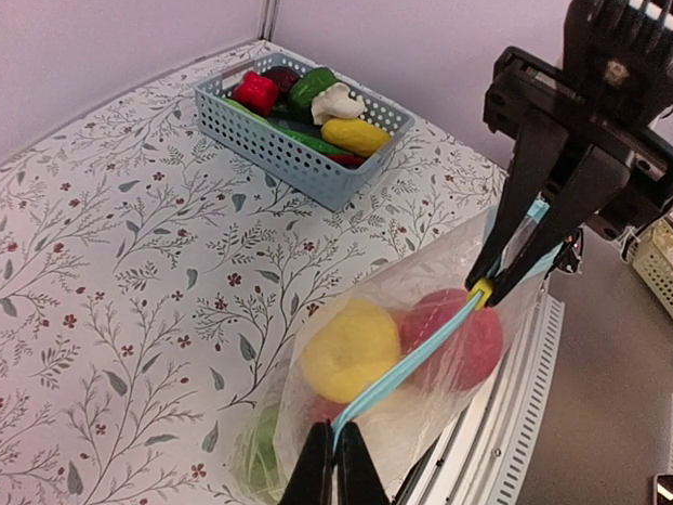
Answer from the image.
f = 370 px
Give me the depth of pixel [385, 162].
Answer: 605 mm.
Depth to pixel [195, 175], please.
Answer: 487 mm.
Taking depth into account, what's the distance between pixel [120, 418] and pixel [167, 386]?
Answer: 59 mm.
